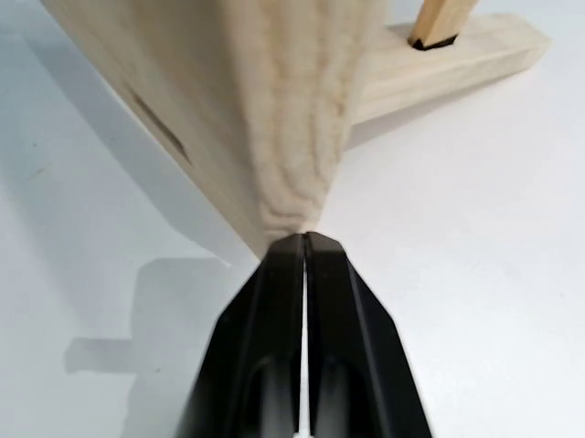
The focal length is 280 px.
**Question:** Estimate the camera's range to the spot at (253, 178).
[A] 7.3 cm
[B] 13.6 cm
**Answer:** A

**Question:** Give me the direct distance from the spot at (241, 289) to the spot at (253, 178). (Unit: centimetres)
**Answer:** 2.9 cm.

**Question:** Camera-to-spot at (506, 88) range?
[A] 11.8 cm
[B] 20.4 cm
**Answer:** B

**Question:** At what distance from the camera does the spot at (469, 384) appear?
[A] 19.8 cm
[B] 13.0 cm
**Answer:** B

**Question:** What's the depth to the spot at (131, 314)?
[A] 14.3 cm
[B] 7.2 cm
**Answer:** A

